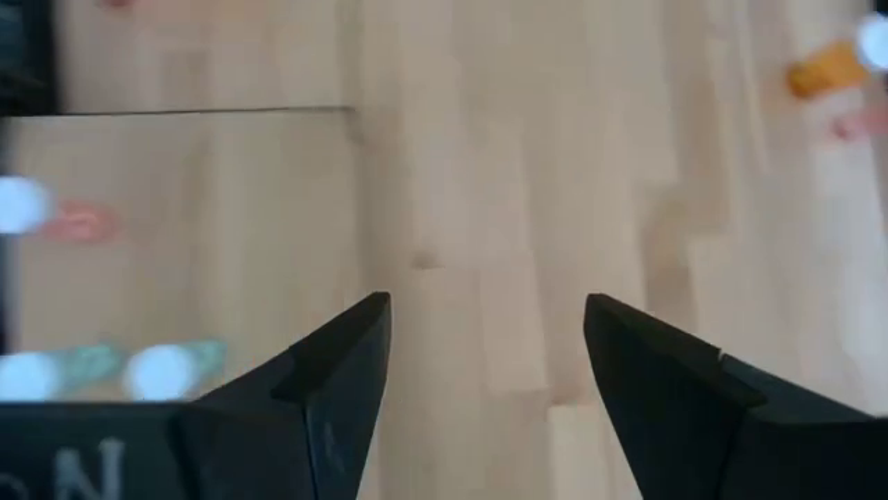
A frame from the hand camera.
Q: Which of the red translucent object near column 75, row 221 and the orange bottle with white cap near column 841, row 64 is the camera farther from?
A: The orange bottle with white cap.
